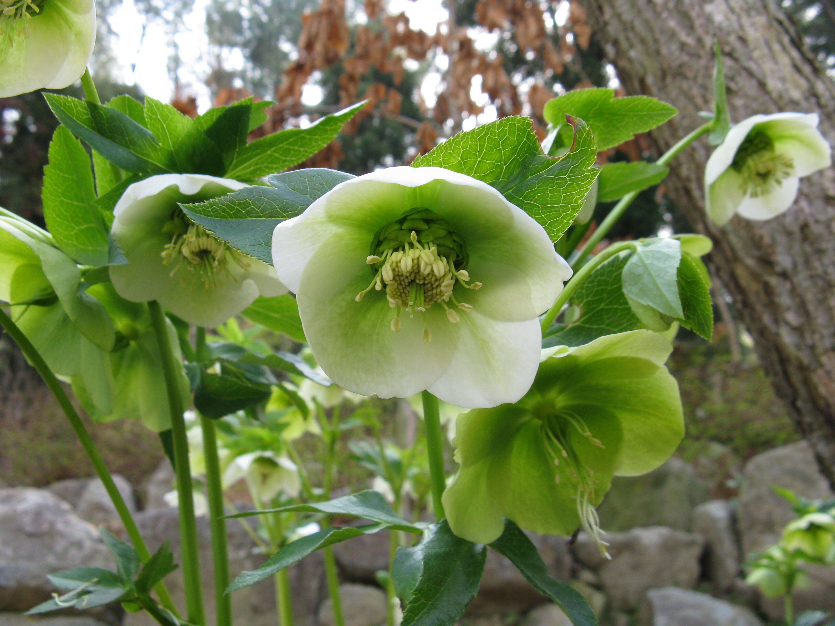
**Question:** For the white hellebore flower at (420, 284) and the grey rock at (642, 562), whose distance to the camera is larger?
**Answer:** the grey rock

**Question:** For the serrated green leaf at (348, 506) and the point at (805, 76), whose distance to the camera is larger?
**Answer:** the point at (805, 76)

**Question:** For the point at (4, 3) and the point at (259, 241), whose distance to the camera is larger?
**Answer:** the point at (4, 3)

